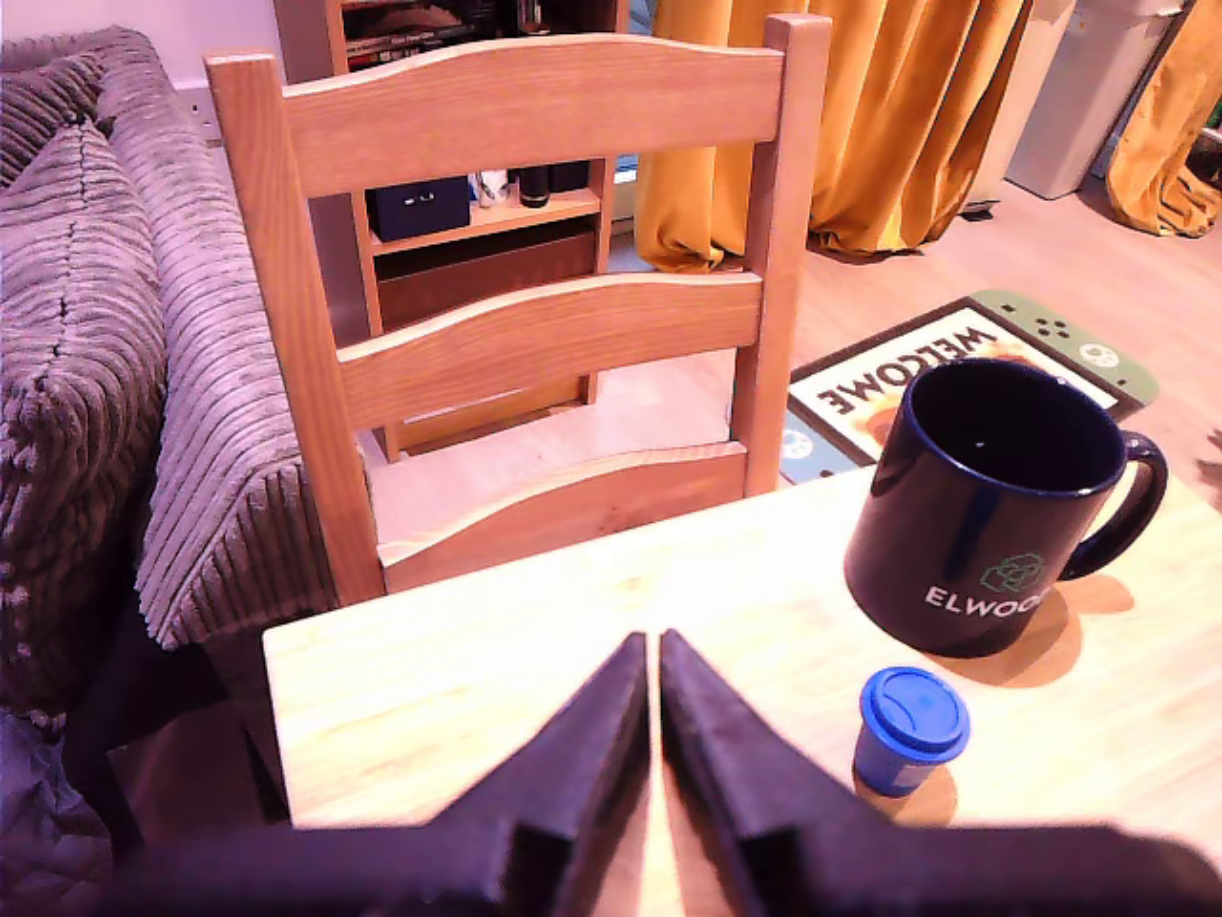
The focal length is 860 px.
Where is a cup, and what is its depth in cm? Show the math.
Location: (913, 717)
Endpoints: (906, 794), (920, 668)
Apparent size = √((920 - 906)² + (794 - 668)²) = 127 px
Actual size ≈ 4.4 cm
Distance = focal length · actual size / apparent size = 860 · 4.4 / 127 = 29.8 cm
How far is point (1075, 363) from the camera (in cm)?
158.7
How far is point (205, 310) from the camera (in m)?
0.64
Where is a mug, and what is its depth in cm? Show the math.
Location: (986, 558)
Endpoints: (953, 656), (1058, 379)
Apparent size = √((1058 - 953)² + (656 - 379)²) = 296 px
Actual size ≈ 12.0 cm
Distance = focal length · actual size / apparent size = 860 · 12.0 / 296 = 34.9 cm
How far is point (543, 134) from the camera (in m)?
0.44
